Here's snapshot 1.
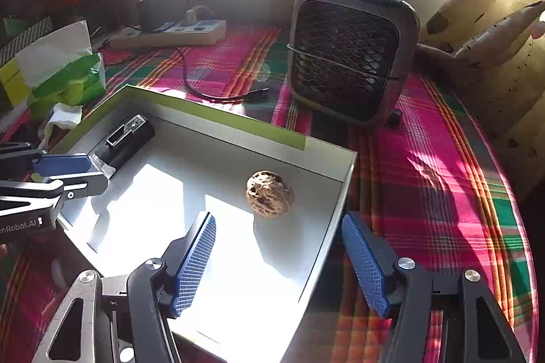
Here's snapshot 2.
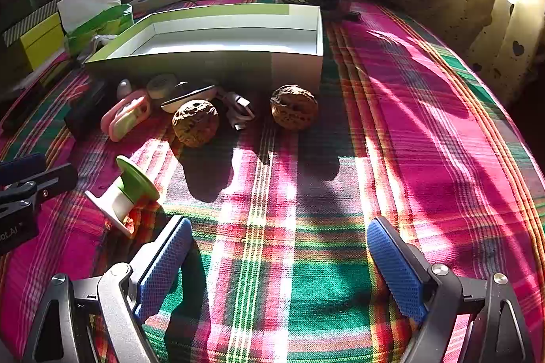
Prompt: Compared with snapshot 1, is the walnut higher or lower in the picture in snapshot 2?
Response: higher

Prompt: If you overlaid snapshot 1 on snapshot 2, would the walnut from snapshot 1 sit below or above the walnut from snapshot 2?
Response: below

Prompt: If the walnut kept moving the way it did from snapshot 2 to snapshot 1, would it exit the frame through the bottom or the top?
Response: the bottom

